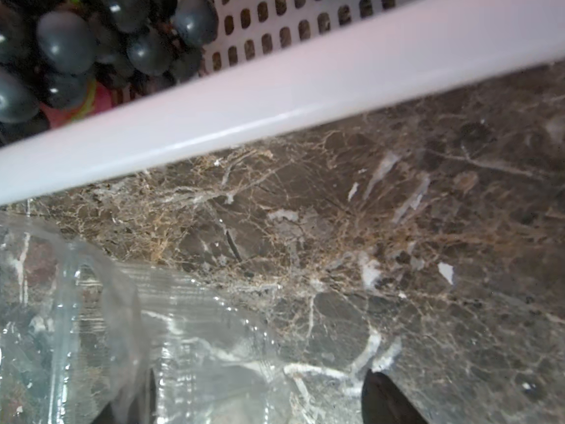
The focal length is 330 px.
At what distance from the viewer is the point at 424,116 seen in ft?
0.496

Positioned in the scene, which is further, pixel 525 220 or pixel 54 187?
pixel 525 220

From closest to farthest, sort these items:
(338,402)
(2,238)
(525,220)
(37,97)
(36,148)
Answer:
(36,148) → (37,97) → (525,220) → (338,402) → (2,238)

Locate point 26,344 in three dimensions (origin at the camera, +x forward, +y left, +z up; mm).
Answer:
(222, 183, -87)

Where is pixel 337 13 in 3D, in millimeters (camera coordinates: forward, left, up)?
(157, -26, 88)

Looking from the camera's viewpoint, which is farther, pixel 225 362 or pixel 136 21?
pixel 225 362

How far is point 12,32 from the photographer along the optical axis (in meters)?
0.097

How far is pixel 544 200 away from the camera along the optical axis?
140 millimetres

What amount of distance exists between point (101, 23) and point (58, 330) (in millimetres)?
191

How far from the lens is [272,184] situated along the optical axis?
6.73 inches

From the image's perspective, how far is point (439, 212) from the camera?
150 millimetres

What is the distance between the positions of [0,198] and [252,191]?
110 millimetres

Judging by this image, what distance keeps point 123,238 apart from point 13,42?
12.1 centimetres

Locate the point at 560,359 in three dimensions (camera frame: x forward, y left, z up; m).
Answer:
(0.138, -0.106, -0.052)

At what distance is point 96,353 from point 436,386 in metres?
0.193

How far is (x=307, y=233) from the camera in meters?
0.166

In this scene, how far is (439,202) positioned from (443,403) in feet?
0.261

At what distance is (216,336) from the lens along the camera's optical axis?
0.591ft

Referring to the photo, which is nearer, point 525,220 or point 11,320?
point 525,220

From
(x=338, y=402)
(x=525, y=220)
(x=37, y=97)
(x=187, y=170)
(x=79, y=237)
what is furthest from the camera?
(x=79, y=237)

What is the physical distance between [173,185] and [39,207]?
11.3 cm

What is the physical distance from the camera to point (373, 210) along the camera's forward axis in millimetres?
157

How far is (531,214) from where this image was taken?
141 millimetres
